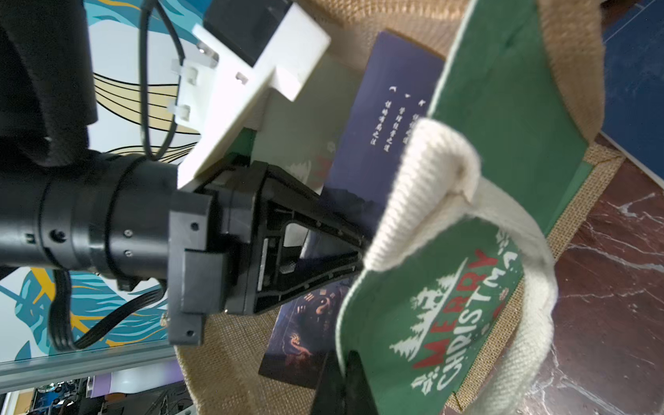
Query: What's the depth to pixel [148, 250]?
[1] 120 mm [2] 63 mm
Result: 1
Query: Say the depth of pixel [425, 183].
[1] 36 mm [2] 63 mm
Result: 2
Query: Which of the two, pixel [441, 283] or pixel [612, 393], is further from the camera?
[1] pixel [612, 393] [2] pixel [441, 283]
Result: 1
